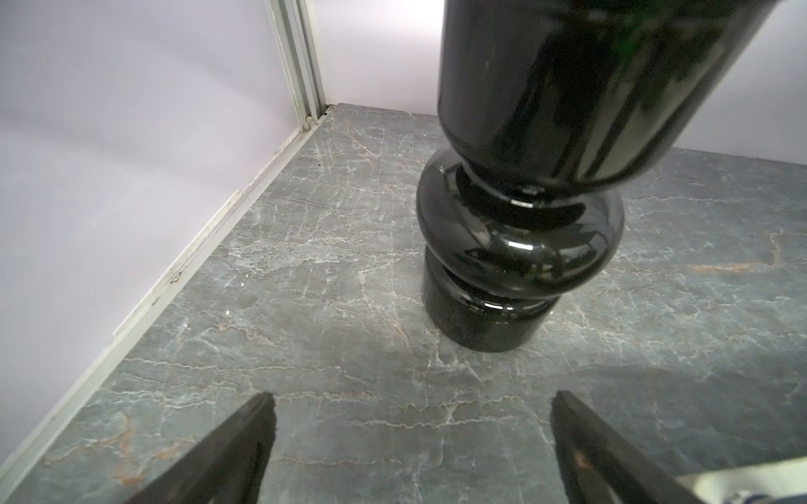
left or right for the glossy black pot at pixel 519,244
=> Hmm, right.
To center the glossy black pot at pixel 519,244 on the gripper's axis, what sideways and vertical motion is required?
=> Shift 4.8 centimetres right and 3.5 centimetres up.
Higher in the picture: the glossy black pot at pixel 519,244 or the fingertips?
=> In the picture, the glossy black pot at pixel 519,244 appears higher than the fingertips.
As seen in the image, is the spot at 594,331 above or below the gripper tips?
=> In the image, the spot at 594,331 is above the gripper tips.
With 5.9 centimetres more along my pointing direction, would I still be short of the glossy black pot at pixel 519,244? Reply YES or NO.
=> NO
